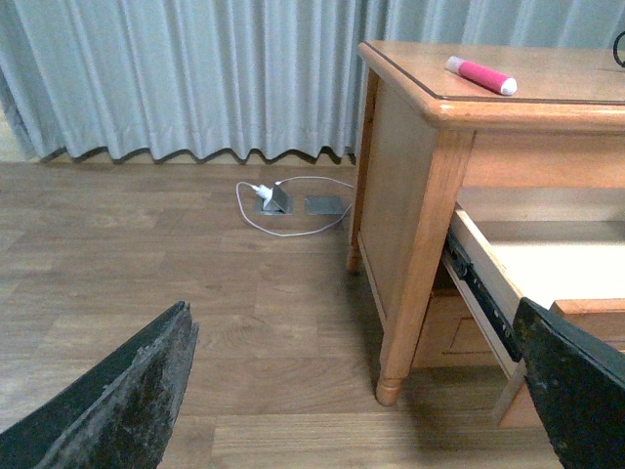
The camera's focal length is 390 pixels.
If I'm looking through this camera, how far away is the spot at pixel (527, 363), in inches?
approximately 3.7 in
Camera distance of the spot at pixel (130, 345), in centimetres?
approximately 7.8 cm
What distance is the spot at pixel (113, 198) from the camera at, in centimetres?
approximately 124.8 cm
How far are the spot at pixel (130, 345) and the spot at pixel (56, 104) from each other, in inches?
approximately 61.2 in
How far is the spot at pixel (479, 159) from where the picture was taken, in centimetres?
approximately 39.6 cm
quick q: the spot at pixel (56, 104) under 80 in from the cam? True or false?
true
